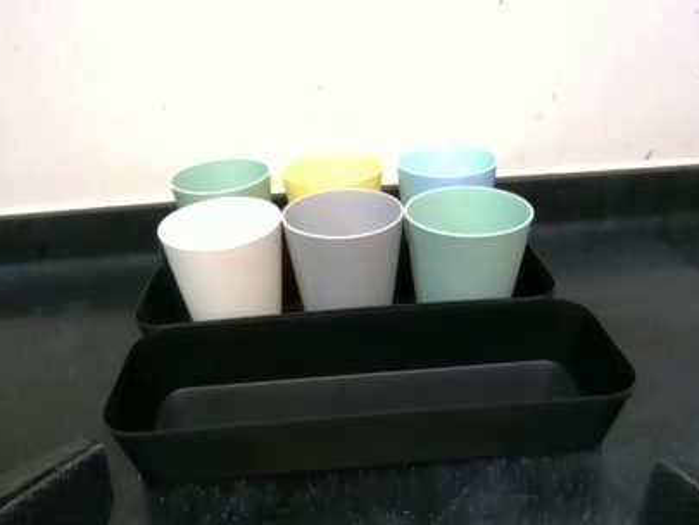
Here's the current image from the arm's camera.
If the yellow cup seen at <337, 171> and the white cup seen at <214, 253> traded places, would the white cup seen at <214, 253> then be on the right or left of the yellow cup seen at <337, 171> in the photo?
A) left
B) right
B
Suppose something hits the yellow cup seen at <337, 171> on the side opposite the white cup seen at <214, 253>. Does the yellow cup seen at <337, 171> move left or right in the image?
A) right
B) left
B
